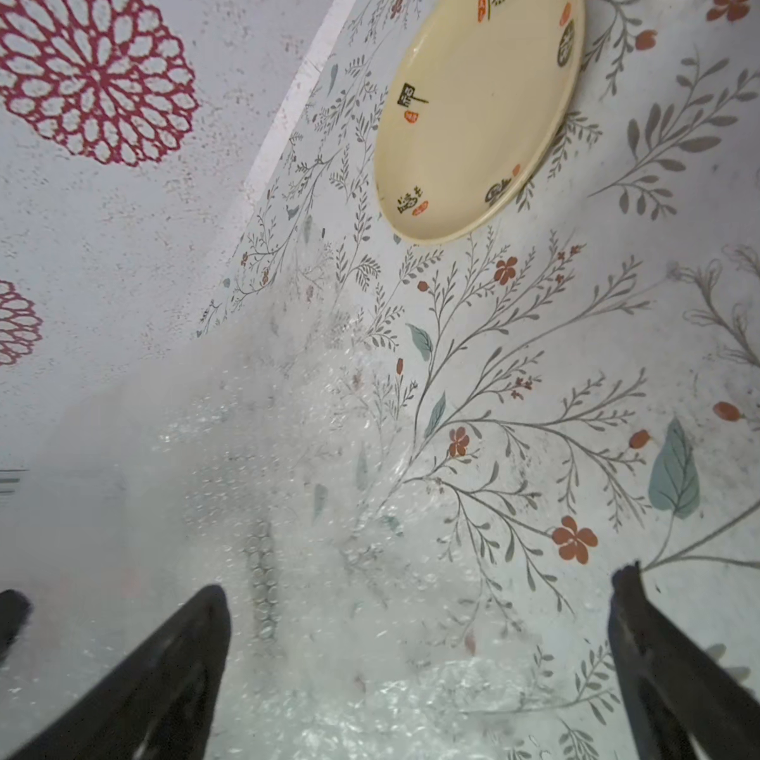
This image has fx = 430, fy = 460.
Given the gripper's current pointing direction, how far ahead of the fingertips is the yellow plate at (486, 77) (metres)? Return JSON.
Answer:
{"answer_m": 0.239}
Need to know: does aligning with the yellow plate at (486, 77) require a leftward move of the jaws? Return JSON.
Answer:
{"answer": false}
